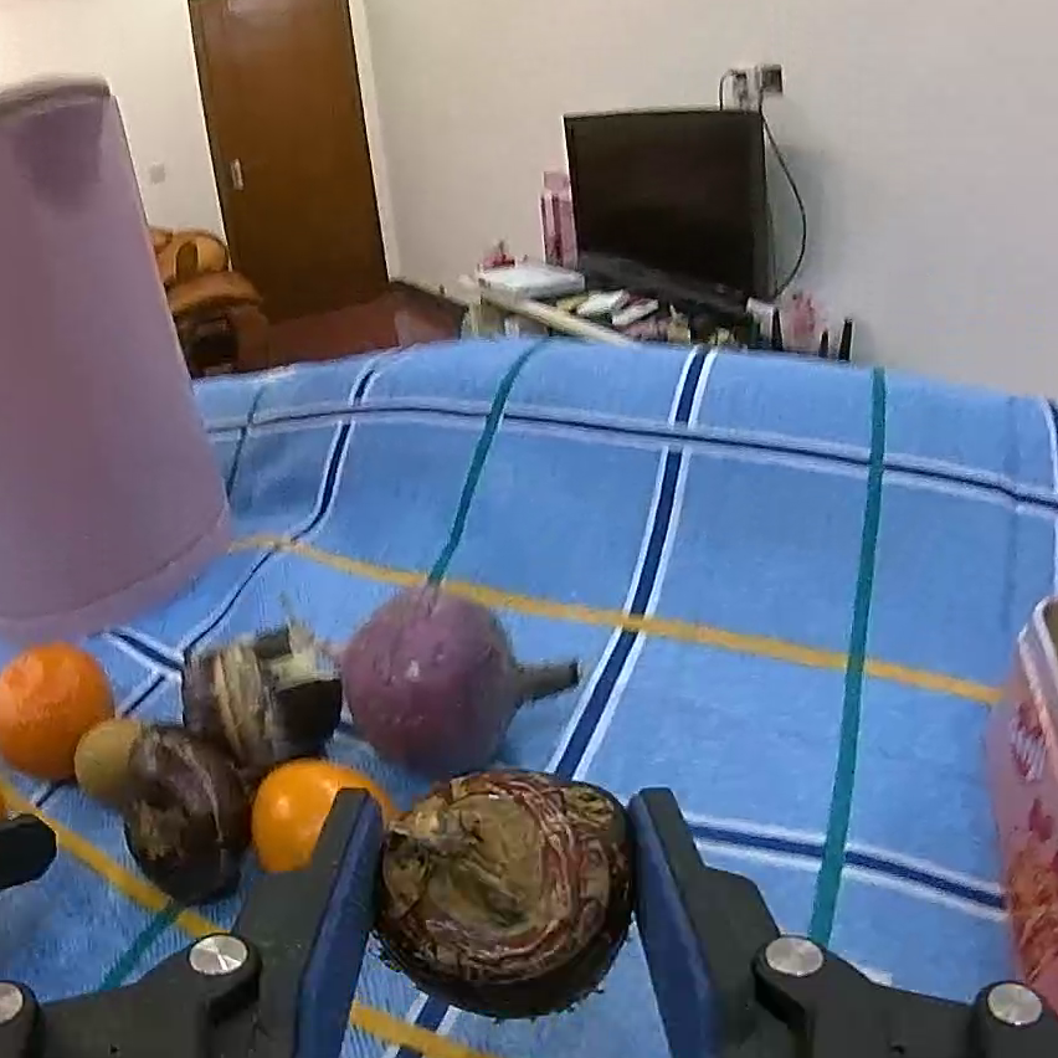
the small yellowish round fruit located at [106, 746] camera range (millimeters) = 205
required jaw opening for the brown dried fruit located at [506, 882] (millimeters) = 36
the brown dried fruit located at [506, 882] z-depth (millimeters) = 98
